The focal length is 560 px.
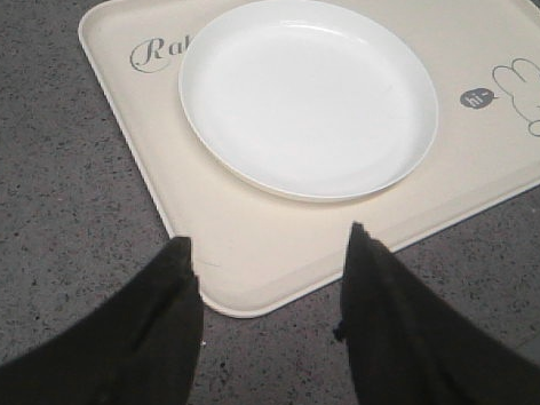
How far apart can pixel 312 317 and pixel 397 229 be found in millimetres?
82

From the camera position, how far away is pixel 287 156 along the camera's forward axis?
0.371m

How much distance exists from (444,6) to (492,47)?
57 mm

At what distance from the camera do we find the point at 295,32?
432mm

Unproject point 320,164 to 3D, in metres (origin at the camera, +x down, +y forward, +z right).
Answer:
(-0.025, 0.371, 0.034)

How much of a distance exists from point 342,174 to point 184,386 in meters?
0.273

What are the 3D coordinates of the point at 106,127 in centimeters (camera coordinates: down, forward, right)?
(-5.0, 37.2, -10.8)

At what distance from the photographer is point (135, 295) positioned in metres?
0.093

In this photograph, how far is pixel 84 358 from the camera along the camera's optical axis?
0.247ft

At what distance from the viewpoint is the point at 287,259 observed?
0.337 meters

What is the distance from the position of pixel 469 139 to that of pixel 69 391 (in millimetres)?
380

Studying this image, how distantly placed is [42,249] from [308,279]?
0.151 m

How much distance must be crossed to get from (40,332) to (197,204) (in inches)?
4.30

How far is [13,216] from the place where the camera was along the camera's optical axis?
33.1 cm

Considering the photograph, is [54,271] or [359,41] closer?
[54,271]

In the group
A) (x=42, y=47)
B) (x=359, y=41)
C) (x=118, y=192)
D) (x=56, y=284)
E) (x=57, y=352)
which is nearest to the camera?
(x=57, y=352)

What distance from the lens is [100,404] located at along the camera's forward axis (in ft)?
0.220

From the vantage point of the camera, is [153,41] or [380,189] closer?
[380,189]

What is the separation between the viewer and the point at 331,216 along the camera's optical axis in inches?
14.00

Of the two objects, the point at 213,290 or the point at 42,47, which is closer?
the point at 213,290

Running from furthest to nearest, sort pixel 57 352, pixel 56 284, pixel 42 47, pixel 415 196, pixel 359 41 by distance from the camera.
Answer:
pixel 359 41
pixel 42 47
pixel 415 196
pixel 56 284
pixel 57 352

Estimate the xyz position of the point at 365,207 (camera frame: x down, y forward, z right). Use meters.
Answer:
(0.003, 0.362, 0.062)

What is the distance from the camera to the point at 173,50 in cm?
41.2
